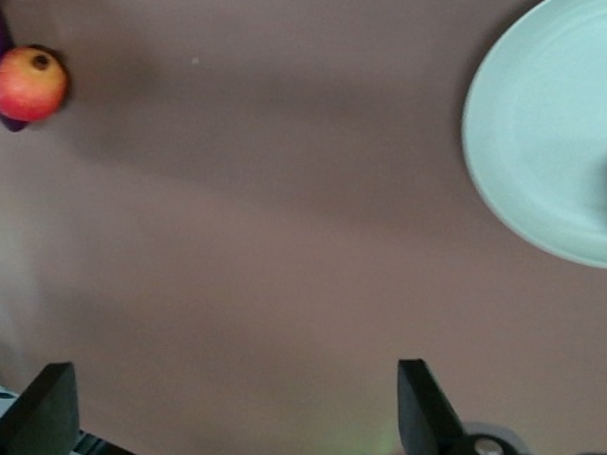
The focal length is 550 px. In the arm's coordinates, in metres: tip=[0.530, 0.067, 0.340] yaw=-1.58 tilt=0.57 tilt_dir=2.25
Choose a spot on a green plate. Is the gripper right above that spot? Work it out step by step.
Green plate: pixel (552, 111)
Where the gripper would land: (442, 72)
Offset right in the picture ≈ 0.085 m
Offset up in the picture ≈ -0.019 m
Picture right, in the arm's axes = (cos(yaw), sin(yaw)) = (cos(-1.58), sin(-1.58)) = (-0.009, -1.000)
Picture up, in the arm's axes = (-sin(yaw), cos(yaw)) = (1.000, -0.009)
Move = offset right × picture right + offset up × picture up = 0.085 × (-0.009, -1.000) + (-0.019) × (1.000, -0.009) = (-0.020, -0.085) m
Target = tip + move = (0.530, 0.067) + (-0.020, -0.085) = (0.510, -0.018) m
Length of the move = √((-0.020)² + (-0.085)²) = 0.087 m
Lined up (within 0.02 m)? 0.087 ≥ 0.02, so no
